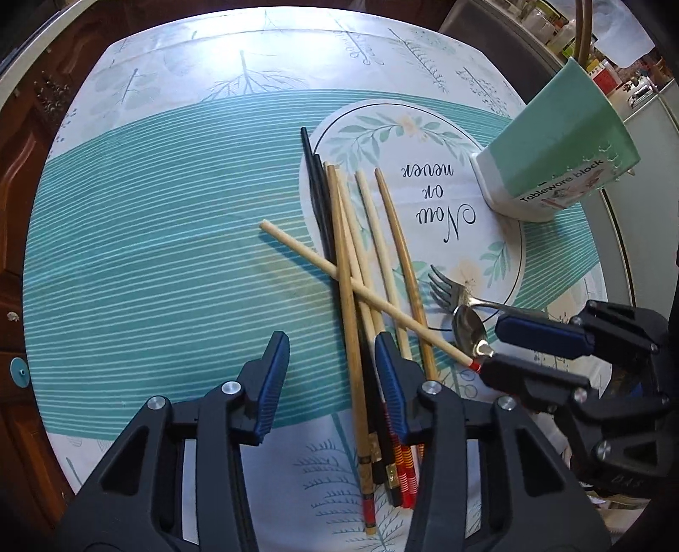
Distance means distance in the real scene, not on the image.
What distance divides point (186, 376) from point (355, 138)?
0.18 m

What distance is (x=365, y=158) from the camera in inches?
6.52

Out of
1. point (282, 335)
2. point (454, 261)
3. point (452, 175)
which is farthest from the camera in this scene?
point (452, 175)

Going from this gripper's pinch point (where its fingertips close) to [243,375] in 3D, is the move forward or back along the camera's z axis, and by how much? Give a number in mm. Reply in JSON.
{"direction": "back", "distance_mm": 45}

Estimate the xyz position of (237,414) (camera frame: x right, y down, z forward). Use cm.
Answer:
(-3.0, 4.6, 6.9)

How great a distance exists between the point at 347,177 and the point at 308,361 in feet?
0.37

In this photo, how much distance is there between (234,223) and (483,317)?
17.0 cm

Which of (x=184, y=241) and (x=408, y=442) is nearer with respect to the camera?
(x=408, y=442)

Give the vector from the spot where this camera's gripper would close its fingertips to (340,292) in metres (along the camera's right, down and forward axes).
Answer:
(0.004, -0.022, 0.002)

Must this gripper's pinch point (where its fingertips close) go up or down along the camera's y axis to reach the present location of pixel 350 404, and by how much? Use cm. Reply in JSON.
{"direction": "down", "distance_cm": 3.8}

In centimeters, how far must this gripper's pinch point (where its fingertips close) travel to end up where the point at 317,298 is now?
2.1

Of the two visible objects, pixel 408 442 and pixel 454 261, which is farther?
pixel 454 261

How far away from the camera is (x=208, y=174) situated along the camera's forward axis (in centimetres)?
13.9

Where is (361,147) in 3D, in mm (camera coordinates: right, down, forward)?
(20, -84, 167)

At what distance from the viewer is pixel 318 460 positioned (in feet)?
0.37

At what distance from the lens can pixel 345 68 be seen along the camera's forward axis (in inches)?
7.54

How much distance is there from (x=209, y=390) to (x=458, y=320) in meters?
0.14

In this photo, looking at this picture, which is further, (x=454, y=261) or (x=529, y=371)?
(x=454, y=261)

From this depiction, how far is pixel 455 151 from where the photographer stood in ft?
0.62

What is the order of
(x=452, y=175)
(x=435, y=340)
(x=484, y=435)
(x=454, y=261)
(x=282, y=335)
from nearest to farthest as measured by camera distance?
(x=484, y=435), (x=282, y=335), (x=435, y=340), (x=454, y=261), (x=452, y=175)

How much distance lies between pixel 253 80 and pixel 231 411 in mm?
223

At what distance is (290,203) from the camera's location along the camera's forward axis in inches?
5.73

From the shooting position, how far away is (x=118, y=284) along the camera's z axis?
11.2 cm

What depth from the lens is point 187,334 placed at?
0.12 meters

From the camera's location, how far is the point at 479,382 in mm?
143

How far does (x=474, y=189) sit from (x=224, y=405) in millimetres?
217

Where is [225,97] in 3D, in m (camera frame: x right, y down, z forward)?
(-0.082, -0.130, 0.156)
